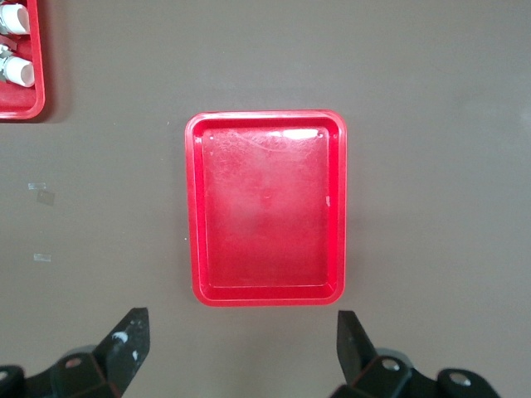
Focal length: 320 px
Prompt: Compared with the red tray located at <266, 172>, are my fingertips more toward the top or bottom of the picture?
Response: The fingertips are nearer the bottom of the picture than the red tray located at <266, 172>.

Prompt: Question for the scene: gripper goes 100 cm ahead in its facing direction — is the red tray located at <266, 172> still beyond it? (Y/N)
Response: N

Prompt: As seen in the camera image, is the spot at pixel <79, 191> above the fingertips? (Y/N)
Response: Y.

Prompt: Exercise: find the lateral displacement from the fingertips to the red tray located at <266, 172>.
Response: Close to 0.5 in to the right.

